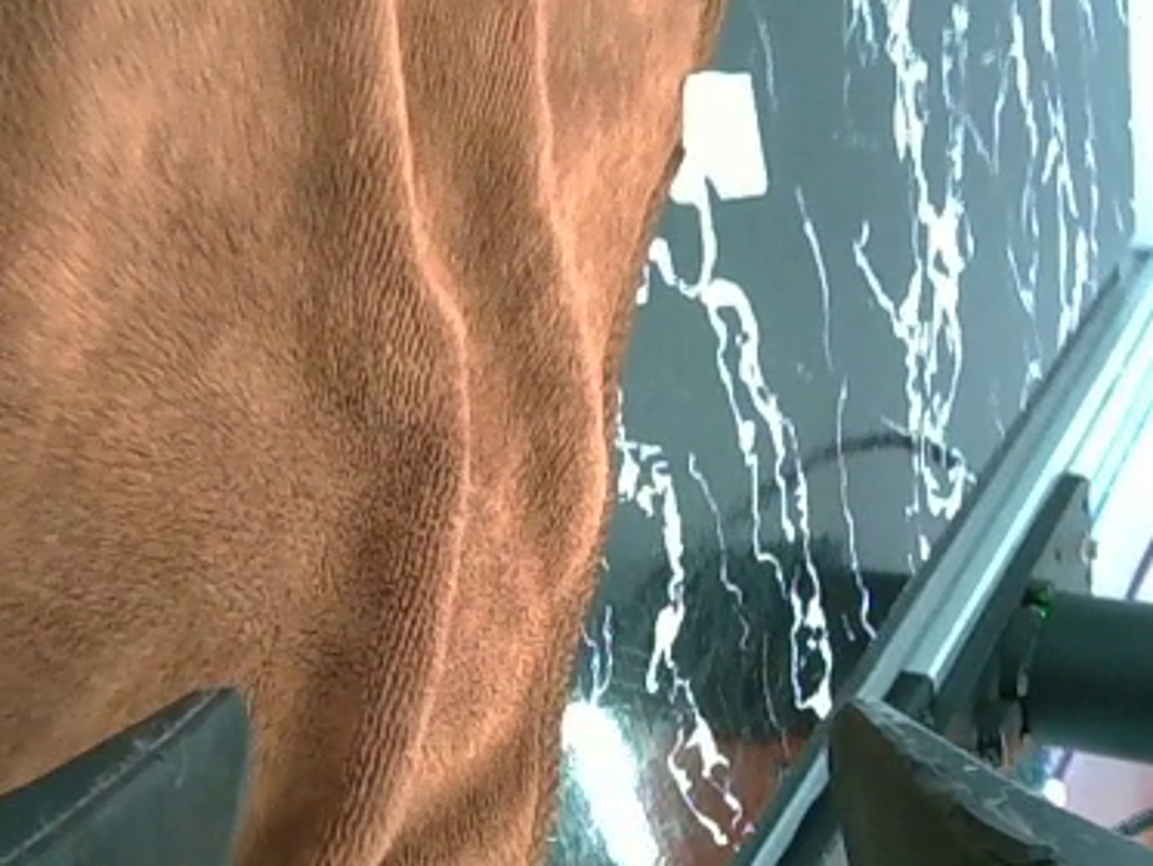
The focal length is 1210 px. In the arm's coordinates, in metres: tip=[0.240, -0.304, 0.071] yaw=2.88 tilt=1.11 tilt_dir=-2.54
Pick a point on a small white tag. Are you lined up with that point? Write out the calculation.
Small white tag: at (721, 119)
Going straight down, the gripper lands at: (245, 667)
Error right in the picture ≈ 0.143 m
Error up in the picture ≈ 0.110 m
Picture right, in the arm's axes = (cos(yaw), sin(yaw)) = (cos(2.88), sin(2.88)) = (-0.966, 0.259)
Picture up, in the arm's axes = (-sin(yaw), cos(yaw)) = (-0.259, -0.966)
Move = error right × picture right + error up × picture up = 0.143 × (-0.966, 0.259) + 0.110 × (-0.259, -0.966) = (-0.167, -0.069) m
New position = tip + move = (0.240, -0.304) + (-0.167, -0.069) = (0.073, -0.373) m
Length of the move = √((-0.167)² + (-0.069)²) = 0.181 m
Lined up (within 0.02 m)? 0.181 ≥ 0.02, so no
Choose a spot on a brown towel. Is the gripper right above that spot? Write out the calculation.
Brown towel: at (248, 412)
Going straight down, the gripper lands at: (245, 667)
Error right in the picture ≈ 0.000 m
Error up in the picture ≈ 0.038 m
Picture right, in the arm's axes = (cos(yaw), sin(yaw)) = (cos(2.88), sin(2.88)) = (-0.966, 0.259)
Picture up, in the arm's axes = (-sin(yaw), cos(yaw)) = (-0.259, -0.966)
Move = error right × picture right + error up × picture up = 0.000 × (-0.966, 0.259) + 0.038 × (-0.259, -0.966) = (-0.010, -0.037) m
New position = tip + move = (0.240, -0.304) + (-0.010, -0.037) = (0.230, -0.341) m
Length of the move = √((-0.010)² + (-0.037)²) = 0.038 m
Lined up (within 0.02 m)? 0.038 ≥ 0.02, so no
